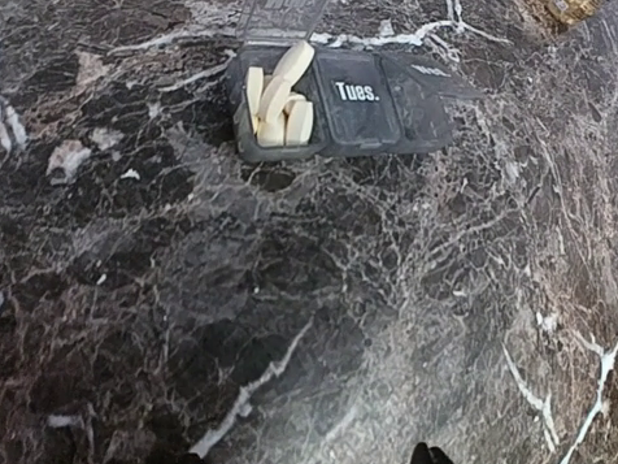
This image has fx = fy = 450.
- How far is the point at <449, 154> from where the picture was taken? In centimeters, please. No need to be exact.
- 20 centimeters
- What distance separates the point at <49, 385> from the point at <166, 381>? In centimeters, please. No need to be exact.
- 4 centimeters
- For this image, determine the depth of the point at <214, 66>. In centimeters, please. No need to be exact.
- 16 centimeters
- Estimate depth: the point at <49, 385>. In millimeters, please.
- 113 millimeters
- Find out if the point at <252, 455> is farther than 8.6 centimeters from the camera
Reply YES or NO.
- YES
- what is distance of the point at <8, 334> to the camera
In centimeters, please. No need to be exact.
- 11 centimeters
